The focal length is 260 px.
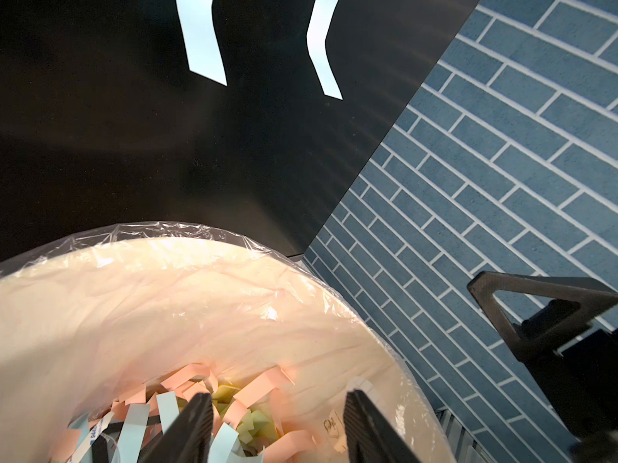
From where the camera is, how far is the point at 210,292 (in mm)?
174

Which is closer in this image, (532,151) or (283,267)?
(283,267)

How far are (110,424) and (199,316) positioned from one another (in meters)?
0.135

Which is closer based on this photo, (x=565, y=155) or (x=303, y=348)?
(x=303, y=348)

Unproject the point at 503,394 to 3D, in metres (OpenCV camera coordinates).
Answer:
(0.394, 0.313, 0.563)

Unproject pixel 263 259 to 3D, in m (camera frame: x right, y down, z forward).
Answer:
(-0.032, 0.018, 0.172)

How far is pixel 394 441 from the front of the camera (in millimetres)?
68

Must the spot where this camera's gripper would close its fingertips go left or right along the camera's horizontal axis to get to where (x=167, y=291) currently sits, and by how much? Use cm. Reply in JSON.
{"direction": "left", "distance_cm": 8.0}

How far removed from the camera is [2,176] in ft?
0.381

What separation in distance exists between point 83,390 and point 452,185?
2.036ft

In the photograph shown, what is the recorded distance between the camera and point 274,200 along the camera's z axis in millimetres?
284

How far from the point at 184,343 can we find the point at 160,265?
0.314ft

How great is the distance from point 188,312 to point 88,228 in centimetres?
8.7

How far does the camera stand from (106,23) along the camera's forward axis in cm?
11.2

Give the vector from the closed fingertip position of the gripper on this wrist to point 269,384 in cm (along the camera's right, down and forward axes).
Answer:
(-3.1, 9.0, 16.2)

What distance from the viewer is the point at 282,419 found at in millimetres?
253

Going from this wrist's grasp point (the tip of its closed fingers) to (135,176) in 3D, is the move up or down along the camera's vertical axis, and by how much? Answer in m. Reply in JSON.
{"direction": "up", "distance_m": 0.090}

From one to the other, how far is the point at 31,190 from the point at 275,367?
220 mm

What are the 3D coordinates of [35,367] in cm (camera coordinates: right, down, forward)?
(-14.0, 6.4, 11.3)

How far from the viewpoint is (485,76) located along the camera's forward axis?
507 mm

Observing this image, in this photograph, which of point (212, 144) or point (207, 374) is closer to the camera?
point (212, 144)

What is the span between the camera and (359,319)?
0.186 m

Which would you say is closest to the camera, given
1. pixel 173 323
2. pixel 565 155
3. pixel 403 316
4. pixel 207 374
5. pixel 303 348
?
pixel 173 323

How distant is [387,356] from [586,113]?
507 mm

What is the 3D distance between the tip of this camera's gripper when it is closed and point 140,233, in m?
0.107

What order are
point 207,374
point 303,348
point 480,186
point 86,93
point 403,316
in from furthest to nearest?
1. point 403,316
2. point 480,186
3. point 207,374
4. point 303,348
5. point 86,93

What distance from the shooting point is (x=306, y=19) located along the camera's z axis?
0.176m
